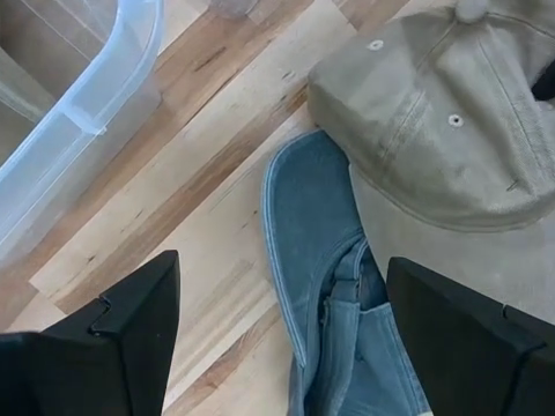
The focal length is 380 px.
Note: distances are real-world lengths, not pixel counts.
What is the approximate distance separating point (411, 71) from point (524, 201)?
8.5cm

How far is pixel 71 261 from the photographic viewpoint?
24.8cm

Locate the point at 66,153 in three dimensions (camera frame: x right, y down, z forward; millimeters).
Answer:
(-60, -15, 104)

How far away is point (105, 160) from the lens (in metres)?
0.245

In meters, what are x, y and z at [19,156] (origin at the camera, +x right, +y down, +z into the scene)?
(-0.071, -0.014, 0.101)

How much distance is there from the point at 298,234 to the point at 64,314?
170mm

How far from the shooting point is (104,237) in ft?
0.819

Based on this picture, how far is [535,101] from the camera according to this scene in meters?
0.158

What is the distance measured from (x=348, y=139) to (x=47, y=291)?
221mm

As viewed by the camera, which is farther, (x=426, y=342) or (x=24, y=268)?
(x=24, y=268)

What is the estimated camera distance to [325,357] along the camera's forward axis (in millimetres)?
260

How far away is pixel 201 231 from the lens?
0.258 meters

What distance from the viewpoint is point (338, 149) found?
0.834 feet

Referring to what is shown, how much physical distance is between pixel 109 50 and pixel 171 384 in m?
0.240

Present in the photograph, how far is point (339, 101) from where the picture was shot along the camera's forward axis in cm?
20.8

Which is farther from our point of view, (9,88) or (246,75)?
(246,75)

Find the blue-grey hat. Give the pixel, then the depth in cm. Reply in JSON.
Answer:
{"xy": [332, 290], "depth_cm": 25.7}

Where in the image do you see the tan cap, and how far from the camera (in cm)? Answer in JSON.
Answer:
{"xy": [453, 139], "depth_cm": 18.7}

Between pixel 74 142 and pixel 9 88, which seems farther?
pixel 9 88
